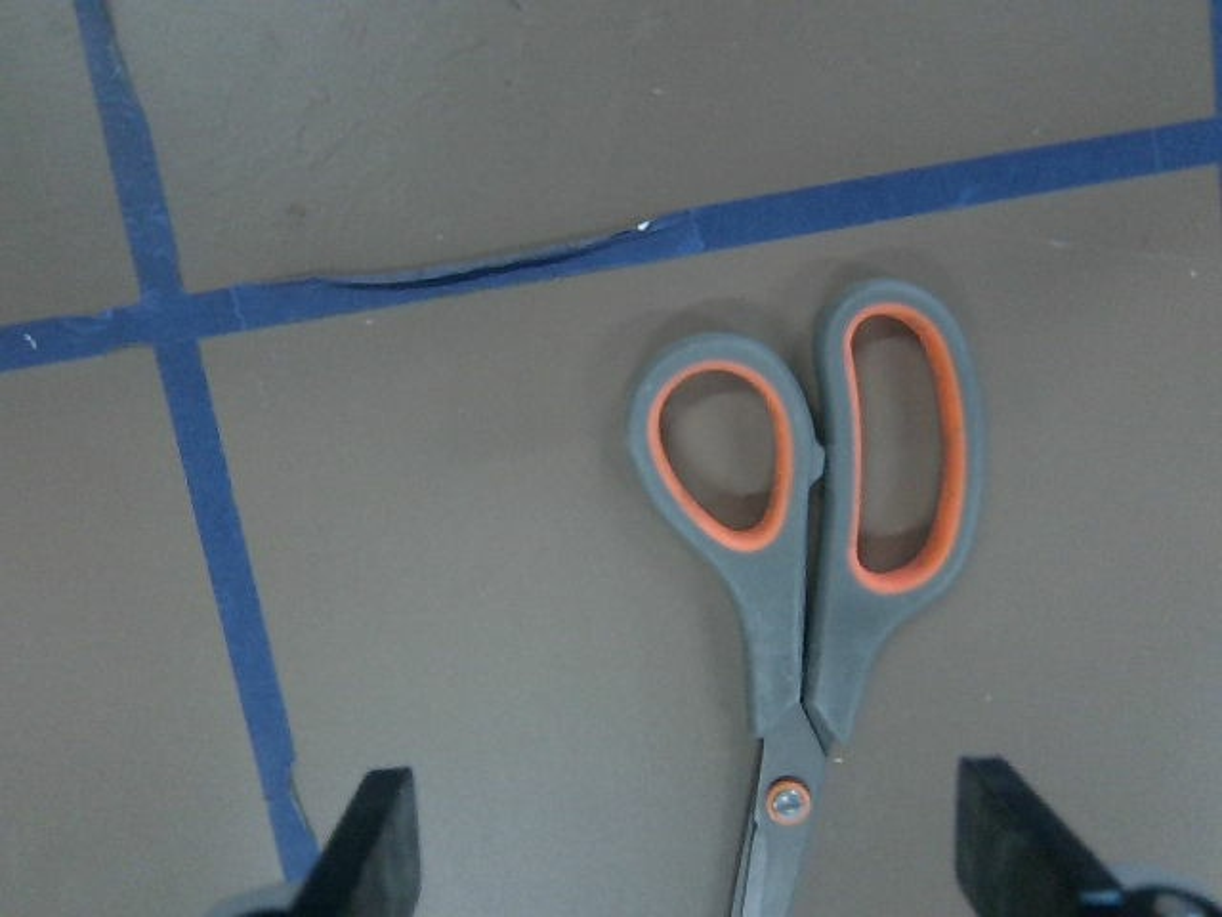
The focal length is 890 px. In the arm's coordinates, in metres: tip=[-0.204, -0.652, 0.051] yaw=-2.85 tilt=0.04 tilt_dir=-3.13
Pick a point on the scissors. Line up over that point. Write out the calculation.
Scissors: at (808, 658)
Where the gripper would land: (659, 681)
Error right in the picture ≈ 0.034 m
Error up in the picture ≈ 0.008 m
Picture right, in the arm's axes = (cos(yaw), sin(yaw)) = (cos(-2.85), sin(-2.85)) = (-0.958, -0.287)
Picture up, in the arm's axes = (-sin(yaw), cos(yaw)) = (0.287, -0.958)
Move = error right · picture right + error up · picture up = 0.034 · (-0.958, -0.287) + 0.008 · (0.287, -0.958) = (-0.030, -0.017) m
New position = tip + move = (-0.204, -0.652) + (-0.030, -0.017) = (-0.234, -0.669) m
Distance to move = √((-0.030)² + (-0.017)²) = 0.034 m
Lined up already (within 0.02 m)? 0.034 ≥ 0.02, so no
